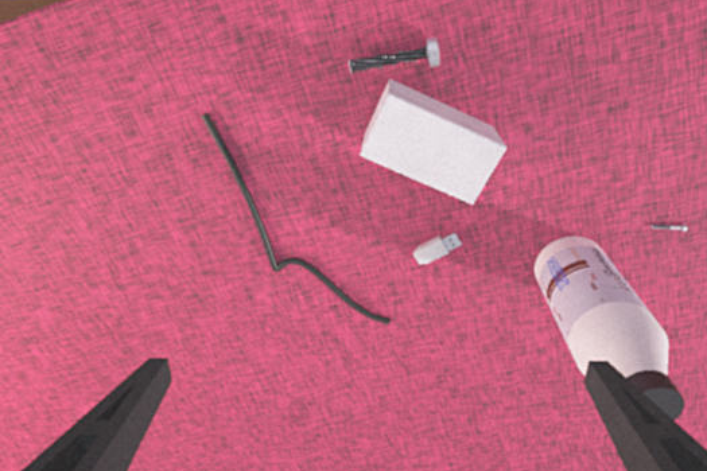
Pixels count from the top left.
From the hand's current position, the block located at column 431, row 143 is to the right.
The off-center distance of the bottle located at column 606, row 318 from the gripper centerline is 140 mm right.
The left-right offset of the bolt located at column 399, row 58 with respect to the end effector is 13 mm right.
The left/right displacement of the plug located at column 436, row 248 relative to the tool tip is 46 mm right.
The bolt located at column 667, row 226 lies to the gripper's right.
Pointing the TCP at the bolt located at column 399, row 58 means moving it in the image up.
